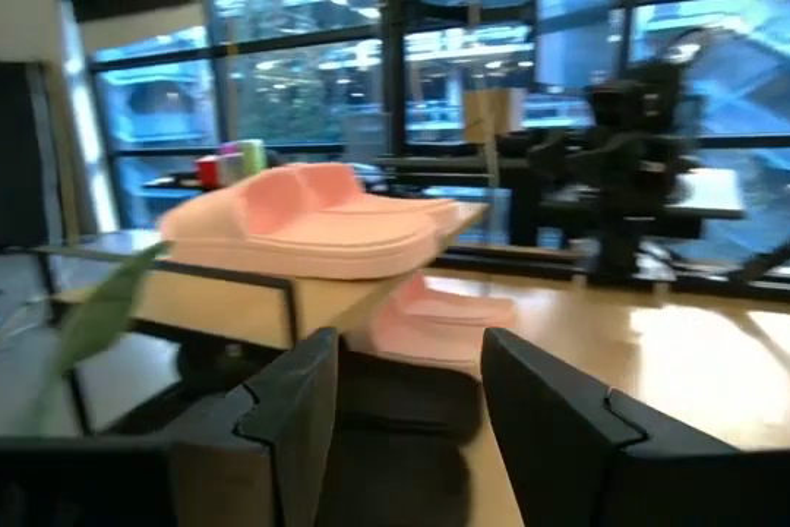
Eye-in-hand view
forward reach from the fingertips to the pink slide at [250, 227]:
239 mm
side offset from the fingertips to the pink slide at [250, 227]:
98 mm to the left
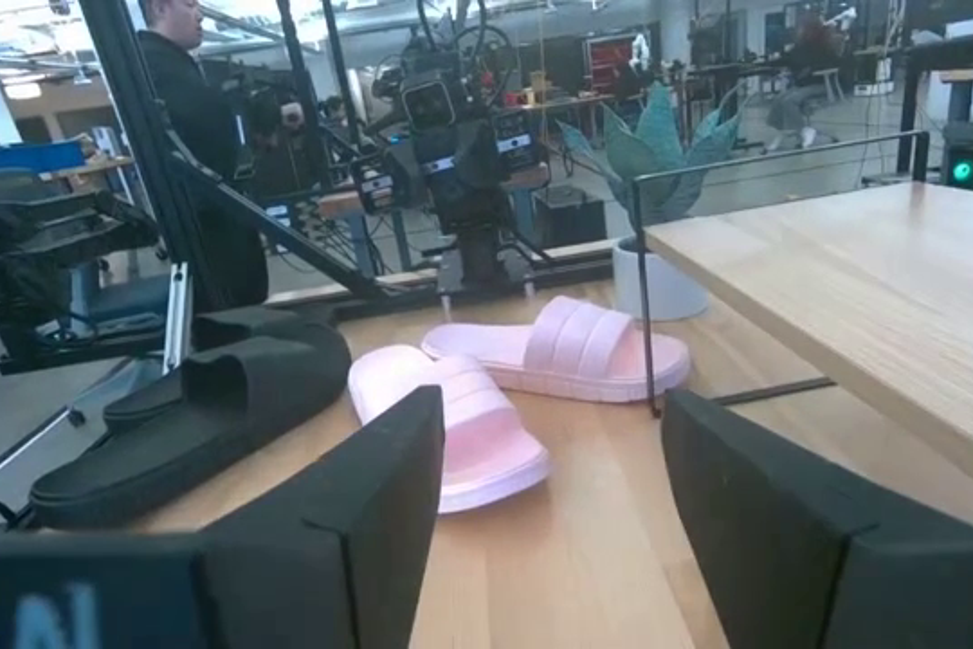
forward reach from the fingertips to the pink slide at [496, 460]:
228 mm
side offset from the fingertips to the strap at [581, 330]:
52 mm to the right
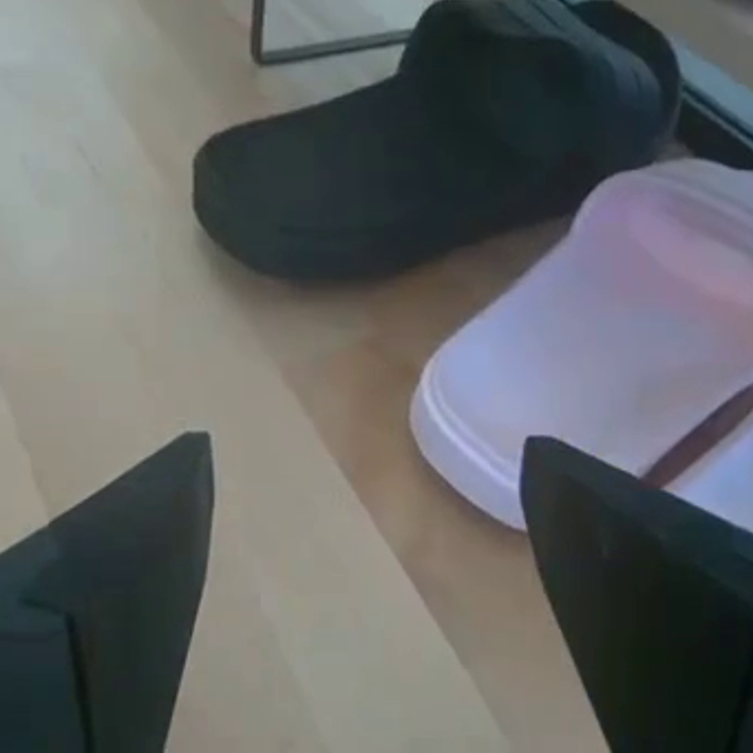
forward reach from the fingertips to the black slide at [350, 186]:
220 mm
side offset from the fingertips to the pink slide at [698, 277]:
153 mm to the right
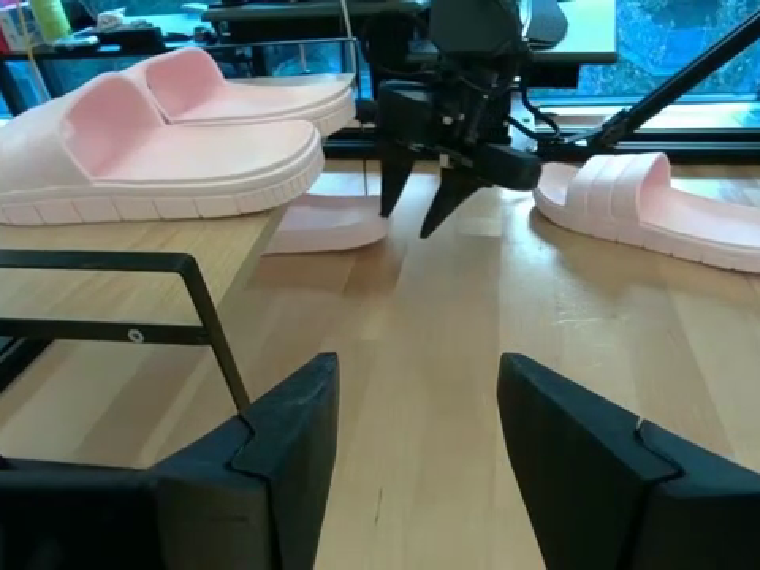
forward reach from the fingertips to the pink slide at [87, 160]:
203 mm
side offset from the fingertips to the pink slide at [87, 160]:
170 mm to the left
